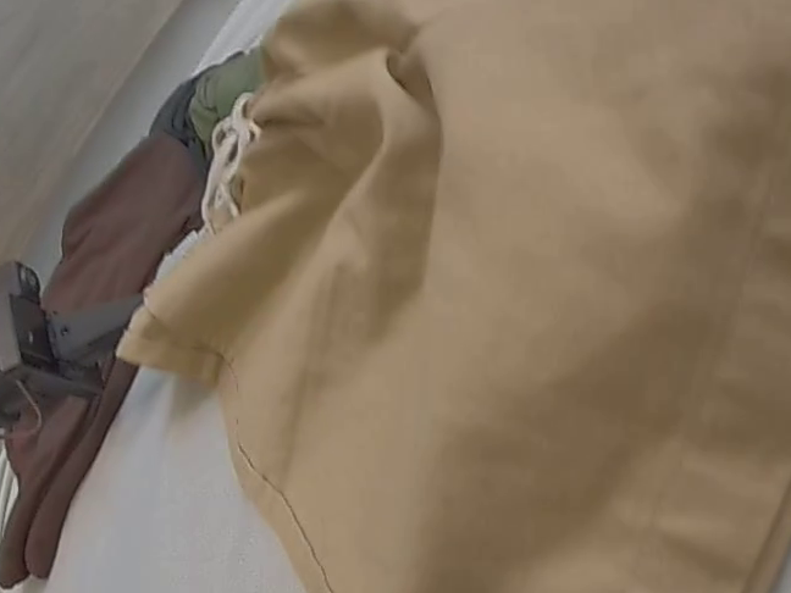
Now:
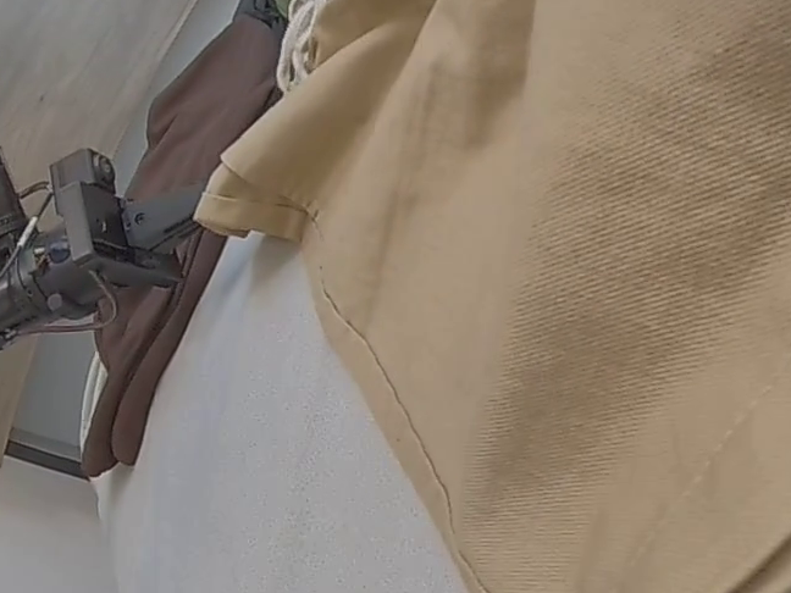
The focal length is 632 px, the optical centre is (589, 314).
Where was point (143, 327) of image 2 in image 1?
[59, 440]
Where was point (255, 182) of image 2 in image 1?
[175, 328]
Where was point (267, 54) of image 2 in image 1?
[187, 179]
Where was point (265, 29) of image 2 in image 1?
[183, 151]
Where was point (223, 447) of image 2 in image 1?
[147, 578]
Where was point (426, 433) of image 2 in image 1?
out of view
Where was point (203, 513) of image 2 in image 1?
out of view
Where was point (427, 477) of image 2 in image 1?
out of view
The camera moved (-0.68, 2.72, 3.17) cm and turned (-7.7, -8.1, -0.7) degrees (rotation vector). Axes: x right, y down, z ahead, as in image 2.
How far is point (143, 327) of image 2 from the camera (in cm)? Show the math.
Same point in image 1: (59, 440)
Lens distortion: too large to triangulate
Estimated depth ≈ 43.4 cm
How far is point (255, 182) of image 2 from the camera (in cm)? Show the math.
Same point in image 1: (175, 328)
Lens distortion: too large to triangulate
Estimated depth ≈ 27.7 cm
